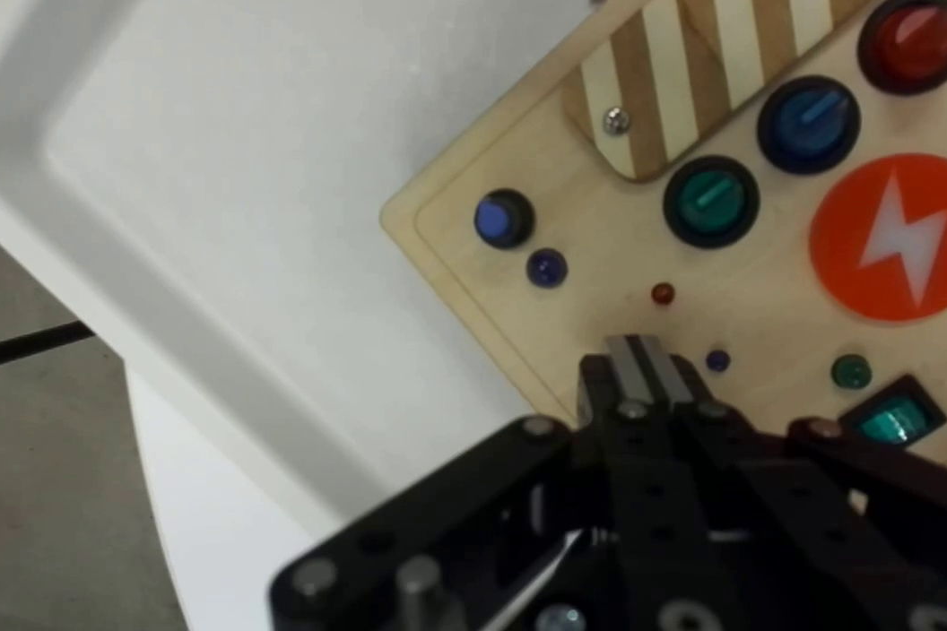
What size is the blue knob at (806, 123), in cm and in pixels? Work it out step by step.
Physical span: about 2.1 cm
Opposite edges: (775, 92), (842, 159)
Apparent span = sqrt((842 - 775)^2 + (159 - 92)^2) = 95 px
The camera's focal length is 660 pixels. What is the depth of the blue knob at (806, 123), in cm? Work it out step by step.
Depth = focal length * physical span / apparent span = 660 * 2.1 / 95 = 14.6 cm
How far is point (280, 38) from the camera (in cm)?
19.9
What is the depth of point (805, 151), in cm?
14.7
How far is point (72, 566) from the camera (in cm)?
121.4
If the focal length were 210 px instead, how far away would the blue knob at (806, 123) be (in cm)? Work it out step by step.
Depth = focal length * physical span / apparent span = 210 * 2.1 / 95 = 4.6 cm
